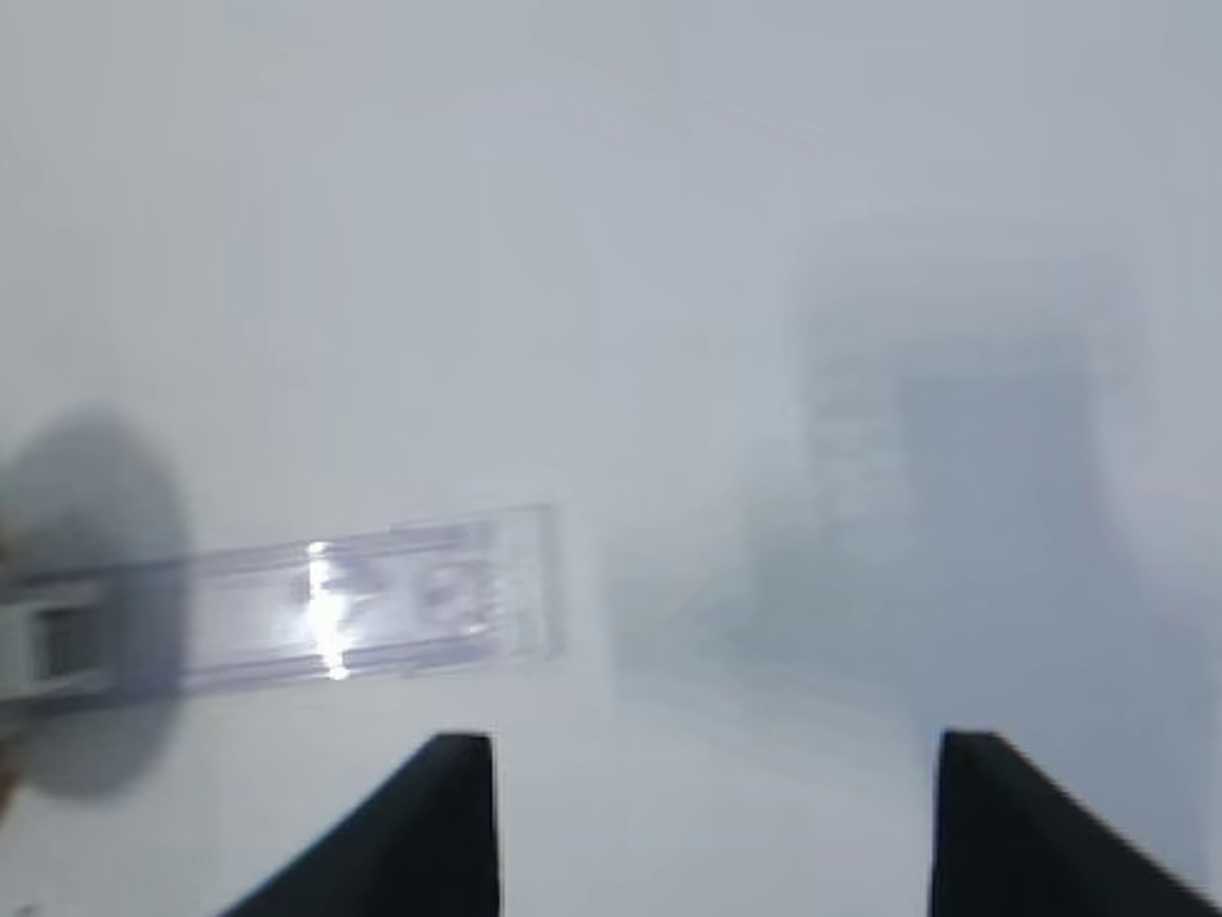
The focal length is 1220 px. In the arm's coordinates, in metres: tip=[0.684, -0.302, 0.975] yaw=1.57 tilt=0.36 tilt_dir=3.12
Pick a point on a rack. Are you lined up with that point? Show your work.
Rack: pixel (358, 600)
Spot straight below the gripper: (704, 646)
Gap right in the image ≈ -0.085 m
Gap up in the image ≈ 0.011 m
Image right, in the arm's axes = (cos(yaw), sin(yaw)) = (cos(1.57), sin(1.57)) = (0.001, 1.000)
Image up, in the arm's axes = (-sin(yaw), cos(yaw)) = (-1.000, 0.001)
Move = gap right × image right + gap up × image up = -0.085 × (0.001, 1.000) + 0.011 × (-1.000, 0.001) = (-0.011, -0.085) m
Target = tip + move = (0.684, -0.302) + (-0.011, -0.085) = (0.673, -0.387) m
Distance to move = √((-0.011)² + (-0.085)²) = 0.086 m
Lined up (within 0.02 m)? 0.086 ≥ 0.02, so no
